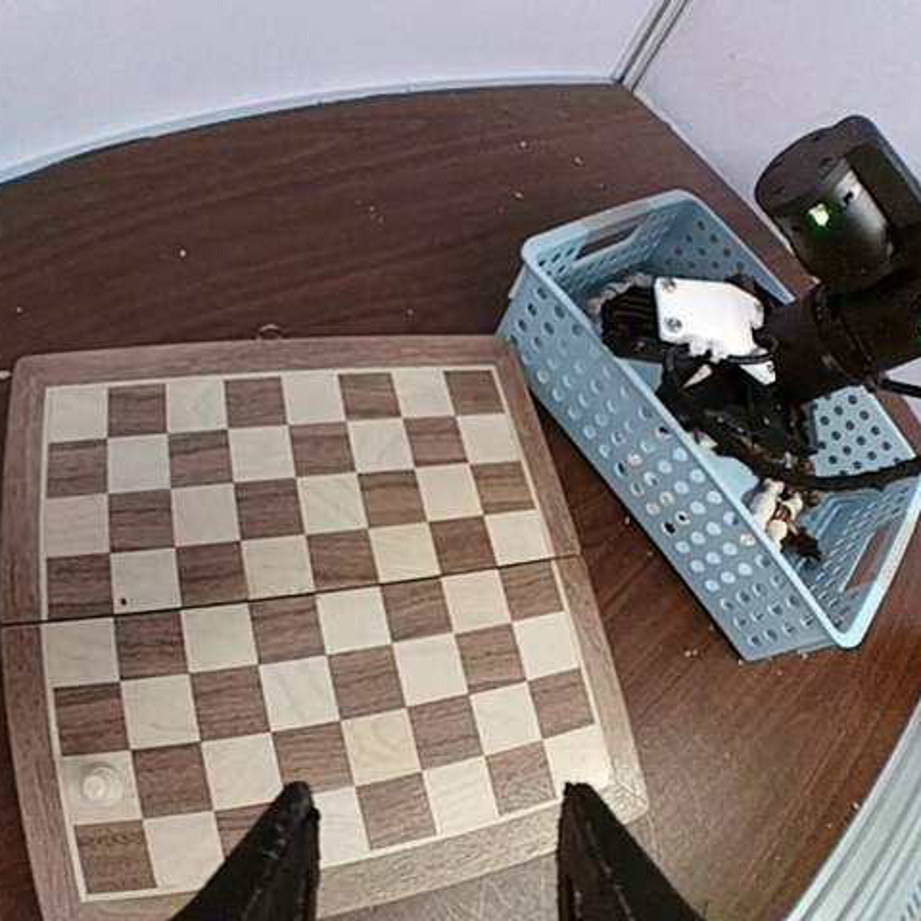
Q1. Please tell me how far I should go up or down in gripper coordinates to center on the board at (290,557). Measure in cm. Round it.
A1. In gripper coordinates, the vertical correction needed to align with the board at (290,557) is 7 centimetres down.

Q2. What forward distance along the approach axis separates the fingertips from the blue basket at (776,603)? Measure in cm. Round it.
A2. The blue basket at (776,603): 20 centimetres.

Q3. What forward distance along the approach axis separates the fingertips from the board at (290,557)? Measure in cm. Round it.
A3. The board at (290,557): 19 centimetres.

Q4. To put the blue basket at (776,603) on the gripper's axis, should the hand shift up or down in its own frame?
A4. For pointing at the blue basket at (776,603), the required vertical shift in the tool frame is down.

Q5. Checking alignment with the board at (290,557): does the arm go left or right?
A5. That's left.

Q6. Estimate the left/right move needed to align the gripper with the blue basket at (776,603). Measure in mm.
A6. Roughly 187 millimetres right for the blue basket at (776,603).

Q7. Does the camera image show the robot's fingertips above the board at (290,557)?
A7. No.

